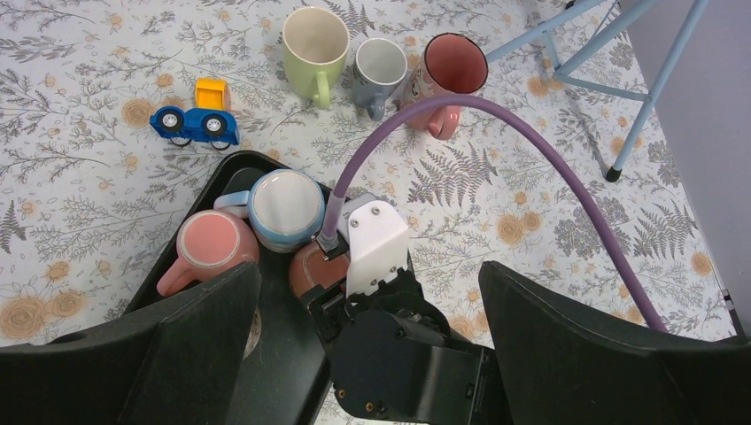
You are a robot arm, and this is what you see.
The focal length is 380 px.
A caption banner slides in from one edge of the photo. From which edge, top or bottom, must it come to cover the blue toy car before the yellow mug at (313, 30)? bottom
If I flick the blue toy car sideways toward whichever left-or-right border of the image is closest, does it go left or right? left
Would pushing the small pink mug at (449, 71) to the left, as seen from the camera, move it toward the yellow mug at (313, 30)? yes
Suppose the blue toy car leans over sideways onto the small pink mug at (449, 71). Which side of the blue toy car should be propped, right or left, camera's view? right
